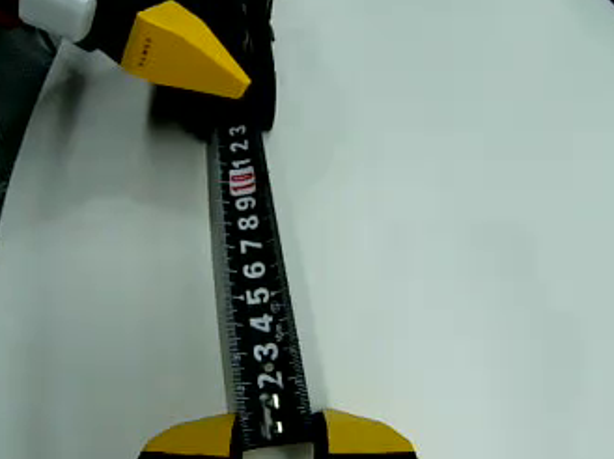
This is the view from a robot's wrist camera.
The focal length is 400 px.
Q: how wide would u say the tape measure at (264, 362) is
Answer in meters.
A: It's about 0.023 meters across.
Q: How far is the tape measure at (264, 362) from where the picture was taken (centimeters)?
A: The tape measure at (264, 362) sits about 11.2 centimeters away.
